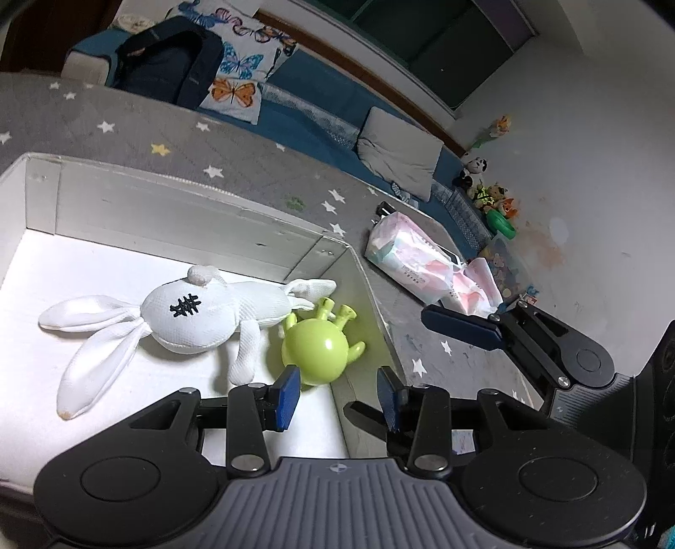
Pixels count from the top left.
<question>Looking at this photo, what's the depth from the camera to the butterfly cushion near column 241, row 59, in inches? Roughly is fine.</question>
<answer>42 inches</answer>
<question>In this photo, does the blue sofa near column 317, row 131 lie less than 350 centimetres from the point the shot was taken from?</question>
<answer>yes</answer>
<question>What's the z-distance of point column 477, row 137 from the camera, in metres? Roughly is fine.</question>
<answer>2.33 metres</answer>
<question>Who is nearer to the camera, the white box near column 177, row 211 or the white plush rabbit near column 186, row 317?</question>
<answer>the white plush rabbit</answer>
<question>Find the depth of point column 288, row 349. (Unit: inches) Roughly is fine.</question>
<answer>9 inches</answer>
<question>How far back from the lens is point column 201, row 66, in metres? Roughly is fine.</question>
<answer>0.80 metres</answer>
